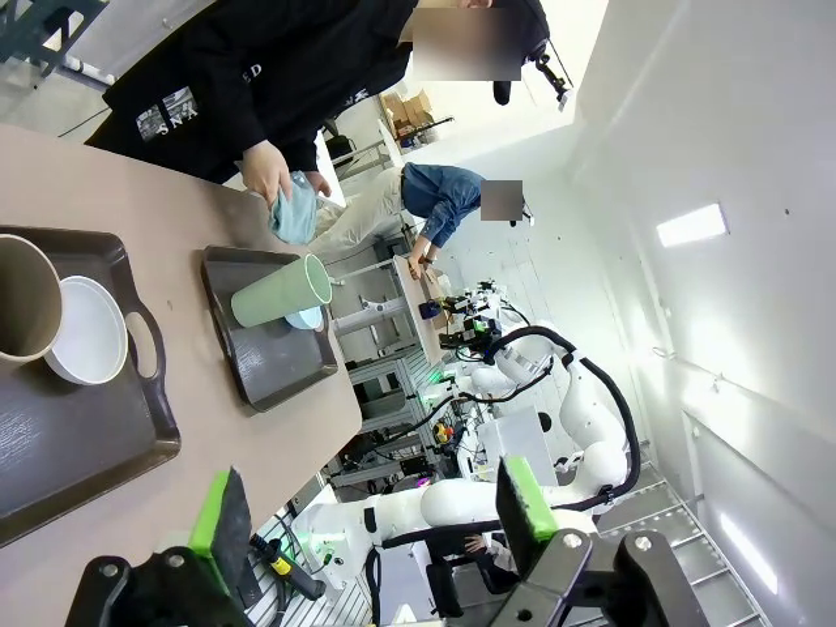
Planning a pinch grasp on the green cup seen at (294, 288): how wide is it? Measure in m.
0.070 m.

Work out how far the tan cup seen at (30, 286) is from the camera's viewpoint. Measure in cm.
26.7 cm.

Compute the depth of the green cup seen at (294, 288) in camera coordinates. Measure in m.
0.727 m.

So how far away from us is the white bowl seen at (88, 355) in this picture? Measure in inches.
16.8 in.

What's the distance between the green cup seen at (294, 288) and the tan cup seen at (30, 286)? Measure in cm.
47.1 cm.

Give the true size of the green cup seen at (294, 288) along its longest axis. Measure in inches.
6.9 in.

